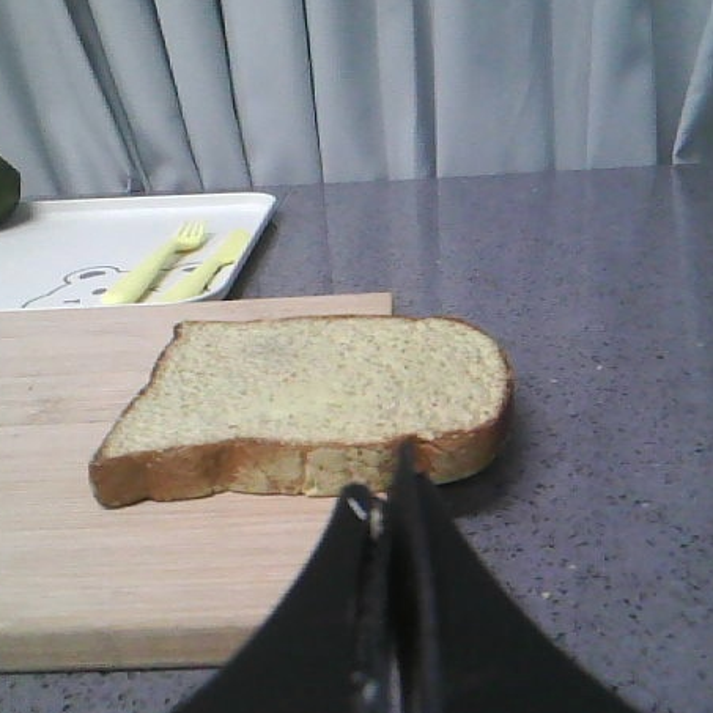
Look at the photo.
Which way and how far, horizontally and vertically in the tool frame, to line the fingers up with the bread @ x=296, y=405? left: 3.2 centimetres / down: 5.2 centimetres
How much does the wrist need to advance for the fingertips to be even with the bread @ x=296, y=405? 15.0 centimetres
